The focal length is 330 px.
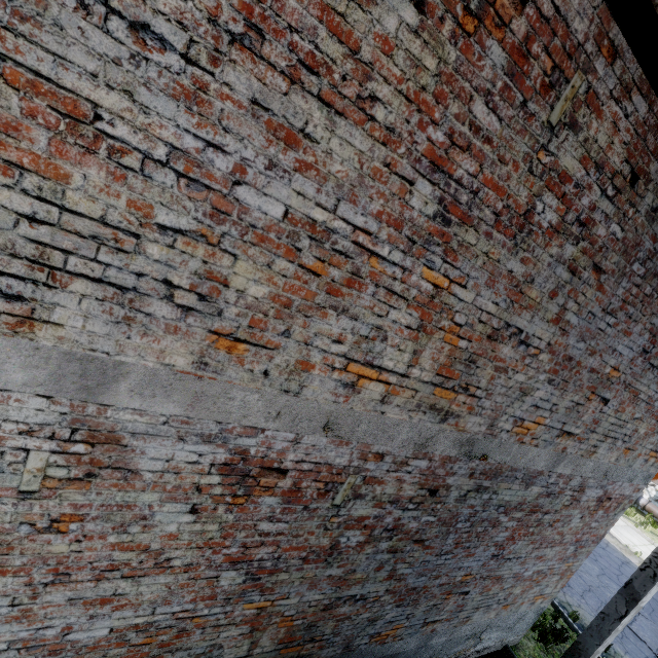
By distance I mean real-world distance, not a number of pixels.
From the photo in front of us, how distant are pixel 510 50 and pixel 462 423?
2.94 meters

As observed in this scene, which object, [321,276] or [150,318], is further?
[321,276]

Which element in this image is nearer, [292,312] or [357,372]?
[292,312]

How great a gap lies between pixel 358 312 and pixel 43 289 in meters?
1.76

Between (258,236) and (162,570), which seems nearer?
(258,236)

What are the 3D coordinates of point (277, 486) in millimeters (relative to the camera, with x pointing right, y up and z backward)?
(-425, -1293, -2695)

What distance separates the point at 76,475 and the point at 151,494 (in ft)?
1.57

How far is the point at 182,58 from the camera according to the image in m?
1.47

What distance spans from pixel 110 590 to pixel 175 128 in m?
3.20

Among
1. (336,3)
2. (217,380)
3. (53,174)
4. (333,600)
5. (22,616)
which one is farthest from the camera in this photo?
(333,600)

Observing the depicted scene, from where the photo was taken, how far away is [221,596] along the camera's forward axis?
297 centimetres

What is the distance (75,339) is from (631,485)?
840cm

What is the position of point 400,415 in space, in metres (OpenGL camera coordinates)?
(0.63, -0.77, -2.91)

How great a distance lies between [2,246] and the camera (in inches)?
58.7

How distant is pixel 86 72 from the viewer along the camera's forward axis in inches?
54.2

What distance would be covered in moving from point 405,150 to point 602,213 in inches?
82.9

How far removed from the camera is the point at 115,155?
1514 millimetres

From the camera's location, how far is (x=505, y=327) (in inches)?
117

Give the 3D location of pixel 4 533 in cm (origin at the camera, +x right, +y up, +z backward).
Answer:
(-198, -124, -201)

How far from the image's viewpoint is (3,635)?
90.0 inches

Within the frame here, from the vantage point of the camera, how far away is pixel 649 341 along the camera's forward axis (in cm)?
407

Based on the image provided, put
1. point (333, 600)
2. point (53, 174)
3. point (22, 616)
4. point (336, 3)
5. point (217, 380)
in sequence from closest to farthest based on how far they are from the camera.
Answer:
point (53, 174), point (336, 3), point (217, 380), point (22, 616), point (333, 600)

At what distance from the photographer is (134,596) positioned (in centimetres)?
259
